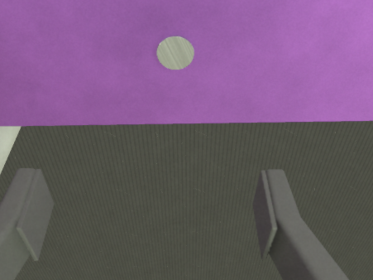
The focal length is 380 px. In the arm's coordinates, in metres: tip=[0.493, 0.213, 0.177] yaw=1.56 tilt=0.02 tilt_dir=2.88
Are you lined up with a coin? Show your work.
Coin: pixel (175, 52)
Where the gripper would land: (159, 76)
Offset right in the image: about 0.009 m
Offset up in the image: about 0.016 m
Image right, in the arm's axes = (cos(yaw), sin(yaw)) = (cos(1.56), sin(1.56)) = (0.011, 1.000)
Image up, in the arm's axes = (-sin(yaw), cos(yaw)) = (-1.000, 0.011)
Move = offset right * image right + offset up * image up = 0.009 * (0.011, 1.000) + 0.016 * (-1.000, 0.011) = (-0.016, 0.009) m
Goal = tip + move = (0.493, 0.213) + (-0.016, 0.009) = (0.477, 0.222) m
Length of the move = sqrt((-0.016)^2 + 0.009^2) = 0.018 m
Lined up (within 0.02 m)? 0.018 < 0.02, so yes
